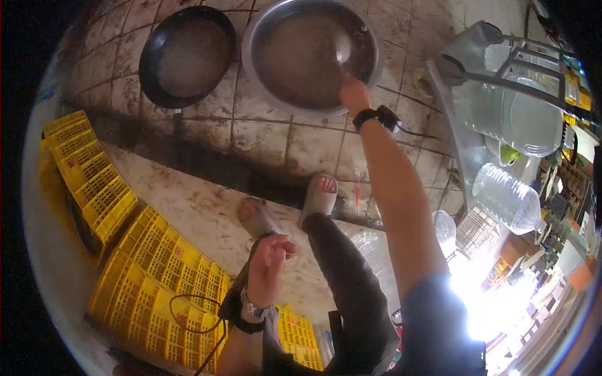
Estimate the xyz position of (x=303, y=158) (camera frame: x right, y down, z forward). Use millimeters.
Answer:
(-45, -111, 709)

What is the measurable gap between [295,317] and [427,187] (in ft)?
4.109

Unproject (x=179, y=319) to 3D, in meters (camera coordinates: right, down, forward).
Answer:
(-0.491, 0.472, 0.438)

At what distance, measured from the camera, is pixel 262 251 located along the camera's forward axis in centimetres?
30.8

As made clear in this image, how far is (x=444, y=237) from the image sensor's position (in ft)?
1.802

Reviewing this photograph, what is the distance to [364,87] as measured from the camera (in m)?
0.400

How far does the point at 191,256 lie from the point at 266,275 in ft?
2.116

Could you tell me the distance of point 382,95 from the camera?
0.670 metres

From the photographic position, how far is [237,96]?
21.61 inches

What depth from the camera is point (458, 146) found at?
0.607 meters

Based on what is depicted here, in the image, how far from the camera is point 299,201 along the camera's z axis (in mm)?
761

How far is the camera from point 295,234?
33.35 inches

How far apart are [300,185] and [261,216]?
0.194 meters

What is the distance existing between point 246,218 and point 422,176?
0.857 metres

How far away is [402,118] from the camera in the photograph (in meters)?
0.721

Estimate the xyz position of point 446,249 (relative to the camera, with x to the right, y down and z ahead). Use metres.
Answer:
(0.461, 0.215, 0.538)

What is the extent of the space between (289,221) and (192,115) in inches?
22.49

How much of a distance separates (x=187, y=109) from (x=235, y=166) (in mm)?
282
